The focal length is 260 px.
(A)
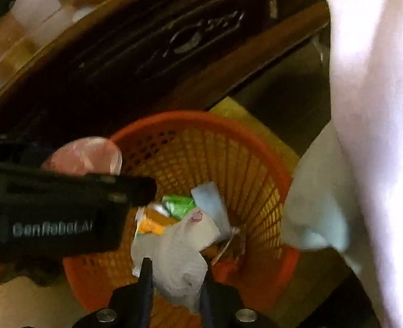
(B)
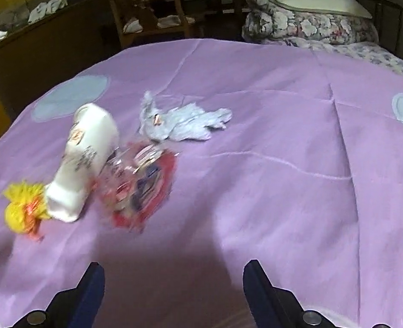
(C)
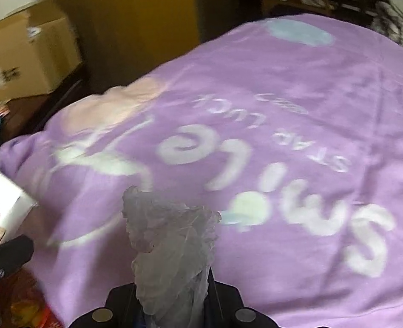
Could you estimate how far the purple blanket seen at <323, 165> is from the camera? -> 0.240 m
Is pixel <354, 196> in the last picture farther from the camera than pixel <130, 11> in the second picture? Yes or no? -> no
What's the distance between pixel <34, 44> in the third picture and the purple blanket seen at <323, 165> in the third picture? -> 0.688 m
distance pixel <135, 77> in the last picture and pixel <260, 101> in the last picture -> 0.651 m
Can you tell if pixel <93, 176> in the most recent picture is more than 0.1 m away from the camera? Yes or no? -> yes
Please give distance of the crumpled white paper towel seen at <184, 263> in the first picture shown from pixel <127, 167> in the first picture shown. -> 0.194 m
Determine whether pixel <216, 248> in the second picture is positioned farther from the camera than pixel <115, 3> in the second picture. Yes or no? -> no
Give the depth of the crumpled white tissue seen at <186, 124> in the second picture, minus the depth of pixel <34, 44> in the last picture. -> -0.269 m
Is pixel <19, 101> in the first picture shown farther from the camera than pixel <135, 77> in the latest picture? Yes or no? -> no
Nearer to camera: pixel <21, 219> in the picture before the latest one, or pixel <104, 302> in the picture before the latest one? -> pixel <104, 302> in the picture before the latest one
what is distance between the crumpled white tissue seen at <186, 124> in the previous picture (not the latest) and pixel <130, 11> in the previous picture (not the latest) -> 1.339 m
